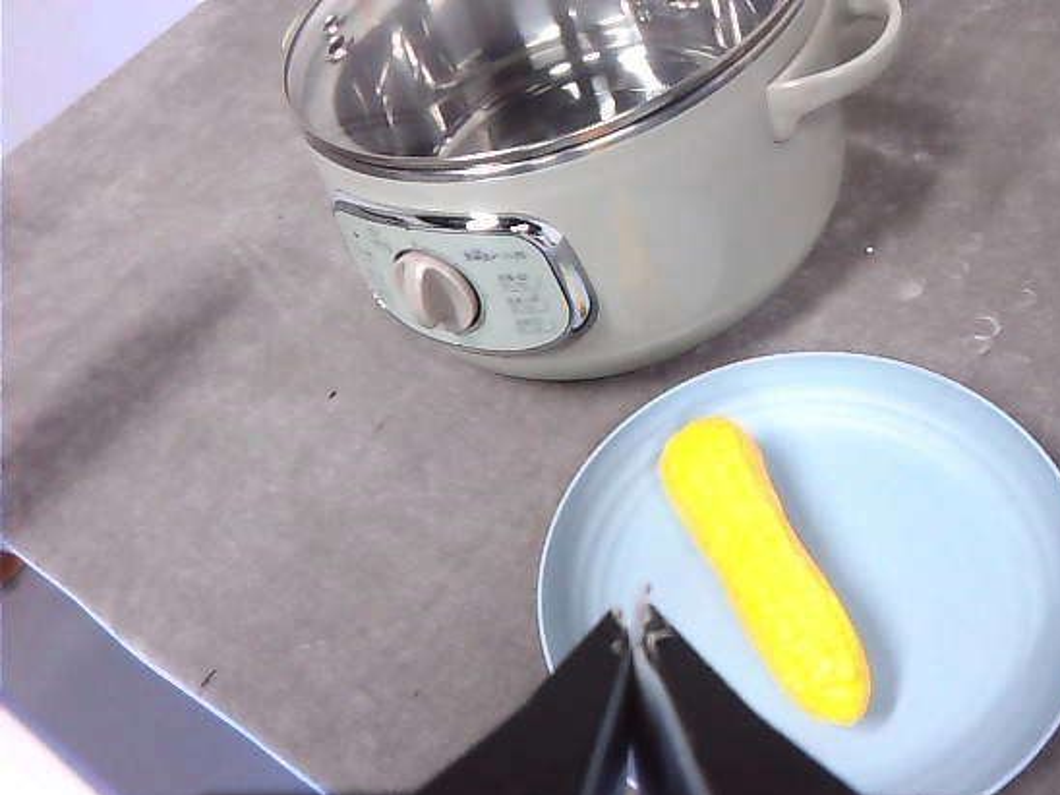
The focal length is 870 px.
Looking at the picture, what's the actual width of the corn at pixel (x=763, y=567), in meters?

That'd be about 0.035 m.

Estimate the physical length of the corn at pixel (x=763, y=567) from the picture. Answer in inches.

Around 5.1 in, longest side.

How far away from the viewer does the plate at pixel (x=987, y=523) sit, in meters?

That's 0.337 m.

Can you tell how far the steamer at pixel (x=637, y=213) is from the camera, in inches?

That's 13.0 in.

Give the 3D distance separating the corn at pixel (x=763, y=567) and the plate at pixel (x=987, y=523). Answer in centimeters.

I get 9.1 cm.

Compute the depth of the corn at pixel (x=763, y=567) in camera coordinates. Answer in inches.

Approximately 12.7 in.

